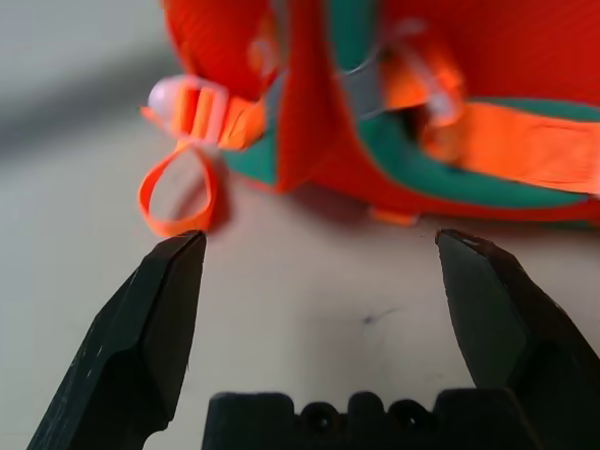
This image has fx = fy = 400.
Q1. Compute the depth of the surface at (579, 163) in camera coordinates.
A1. 14.0cm

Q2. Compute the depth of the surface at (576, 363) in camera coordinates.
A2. 7.1cm

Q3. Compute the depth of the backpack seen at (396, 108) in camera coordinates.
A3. 12.5cm

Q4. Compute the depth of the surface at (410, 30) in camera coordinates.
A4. 12.2cm

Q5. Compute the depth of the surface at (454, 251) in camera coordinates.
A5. 11.3cm

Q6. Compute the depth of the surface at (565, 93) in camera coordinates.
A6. 13.7cm

